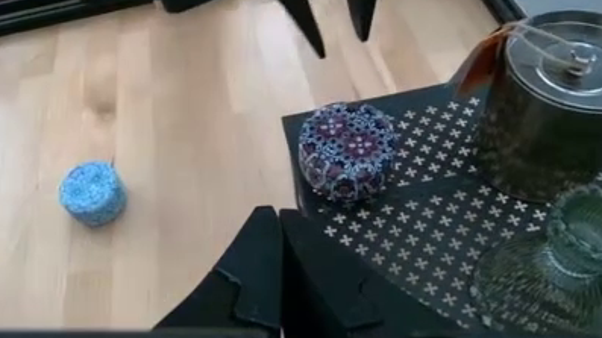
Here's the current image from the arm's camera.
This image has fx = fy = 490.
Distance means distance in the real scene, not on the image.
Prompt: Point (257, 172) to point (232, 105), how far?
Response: Roughly 10.1cm.

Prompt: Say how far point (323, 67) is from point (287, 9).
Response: Roughly 31.5cm.

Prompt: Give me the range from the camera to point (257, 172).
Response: Roughly 51.8cm.

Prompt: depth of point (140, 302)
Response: Roughly 44.5cm.

